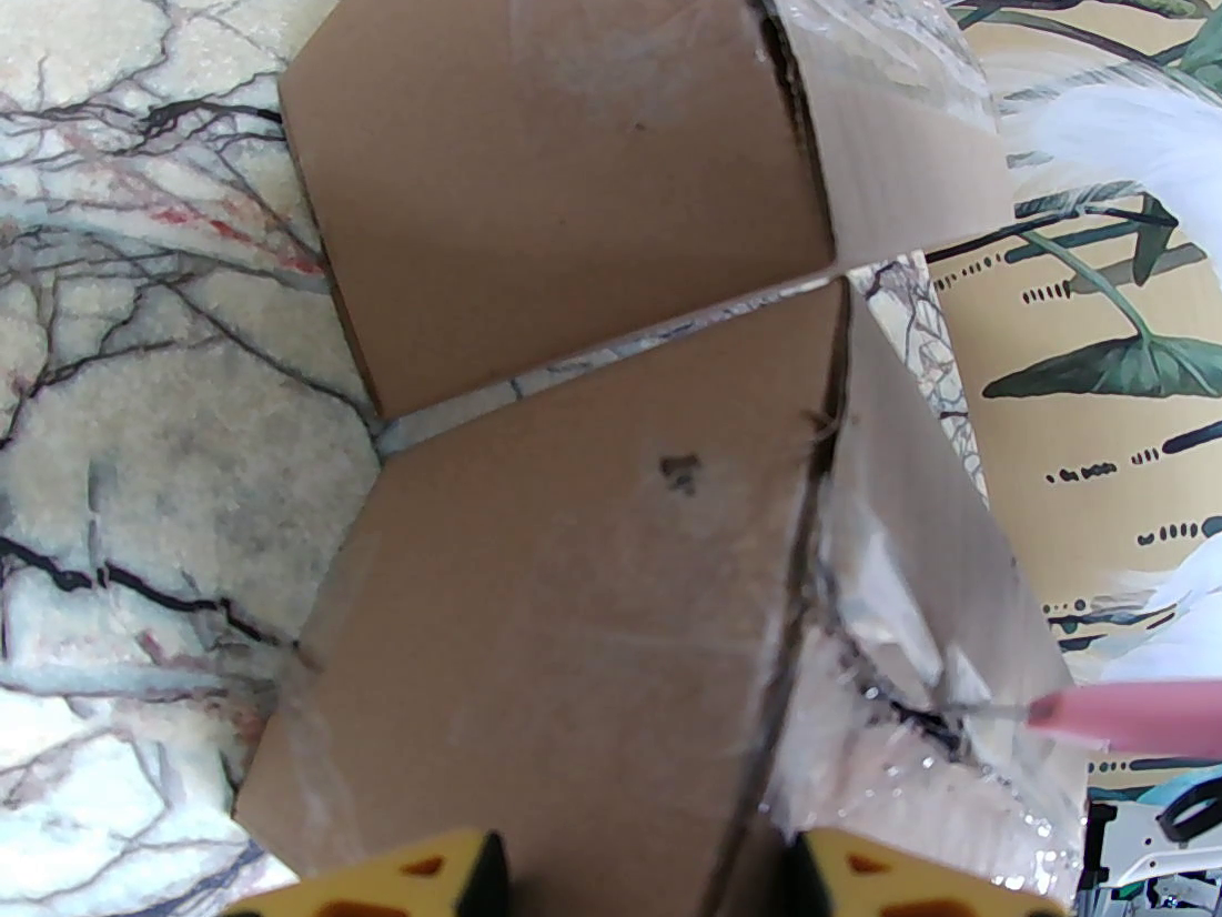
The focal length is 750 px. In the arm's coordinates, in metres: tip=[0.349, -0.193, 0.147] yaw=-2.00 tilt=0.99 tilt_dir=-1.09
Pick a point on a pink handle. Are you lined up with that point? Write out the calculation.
Pink handle: at (1127, 721)
Where the gripper would land, going straight down: (606, 836)
Offset right in the picture ~ 0.046 m
Offset up in the picture ~ 0.010 m
Picture right, in the arm's axes = (cos(yaw), sin(yaw)) = (cos(-2.00), sin(-2.00)) = (-0.416, -0.909)
Picture up, in the arm's axes = (-sin(yaw), cos(yaw)) = (0.909, -0.416)
Move = offset right * picture right + offset up * picture up = 0.046 * (-0.416, -0.909) + 0.010 * (0.909, -0.416) = (-0.010, -0.046) m
Goal = tip + move = (0.349, -0.193) + (-0.010, -0.046) = (0.339, -0.239) m
Length of the move = sqrt((-0.010)**2 + (-0.046)**2) = 0.047 m
Lined up (within 0.02 m)? 0.047 >= 0.02, so no
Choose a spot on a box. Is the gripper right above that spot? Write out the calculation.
Box: at (559, 152)
Where the gripper would land, going straight down: (606, 836)
Offset right in the picture ~ 0.009 m (measured in the arm's xy plane; from this camera angle, the point appears left of the landing spot)
Offset up in the picture ~ 0.131 m
Picture right, in the arm's axes = (cos(yaw), sin(yaw)) = (cos(-2.00), sin(-2.00)) = (-0.416, -0.909)
Picture up, in the arm's axes = (-sin(yaw), cos(yaw)) = (0.909, -0.416)
Move = offset right * picture right + offset up * picture up = 0.009 * (-0.416, -0.909) + 0.131 * (0.909, -0.416) = (0.115, -0.063) m
Goal = tip + move = (0.349, -0.193) + (0.115, -0.063) = (0.464, -0.256) m
Length of the move = sqrt(0.115**2 + (-0.063)**2) = 0.131 m
Lined up (within 0.02 m)? 0.131 >= 0.02, so no
